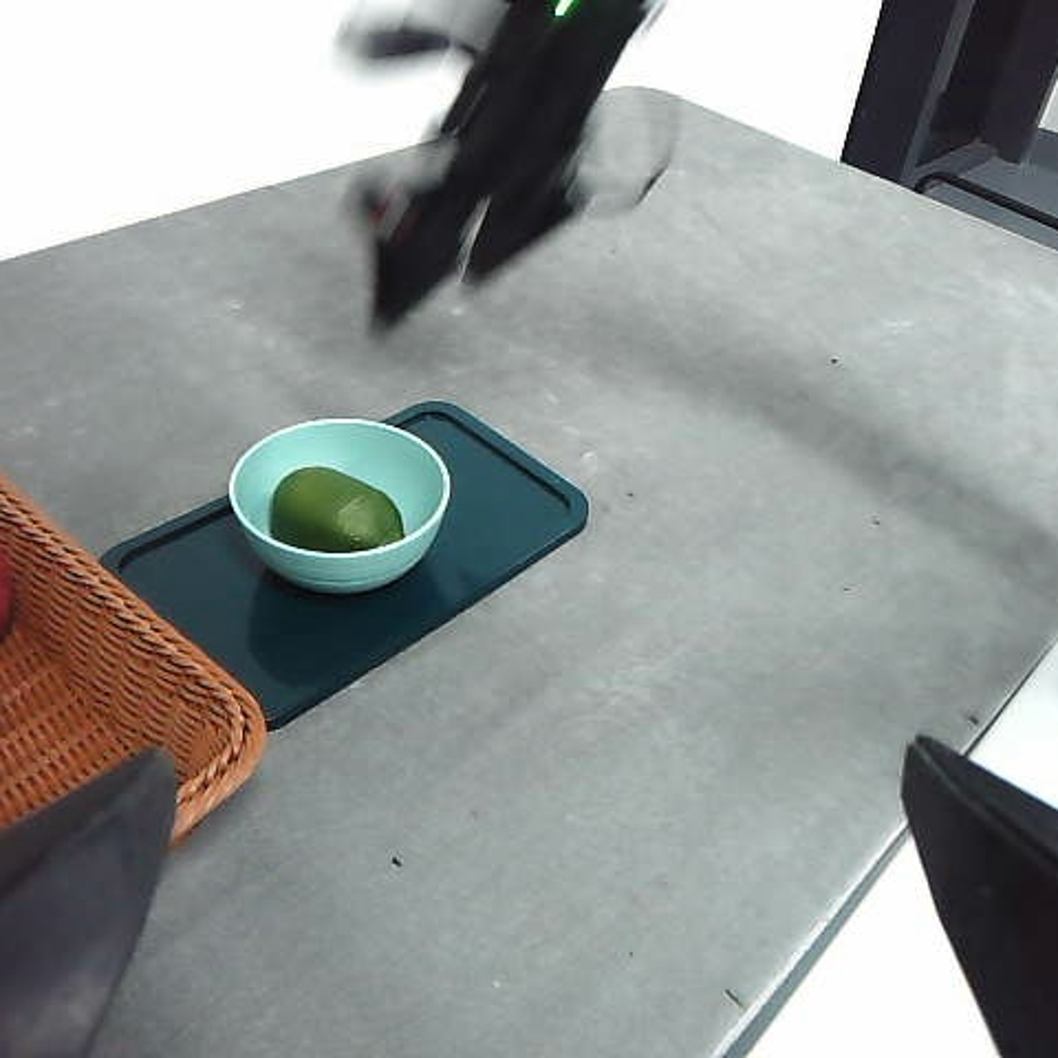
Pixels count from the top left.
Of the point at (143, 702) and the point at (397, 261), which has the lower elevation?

The point at (143, 702)

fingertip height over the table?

Around 32 cm

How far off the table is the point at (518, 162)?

Around 25 cm

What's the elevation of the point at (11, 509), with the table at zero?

Around 7 cm

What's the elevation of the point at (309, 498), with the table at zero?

Around 5 cm

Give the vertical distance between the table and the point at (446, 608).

Around 0 cm

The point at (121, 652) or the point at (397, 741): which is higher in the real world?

The point at (121, 652)

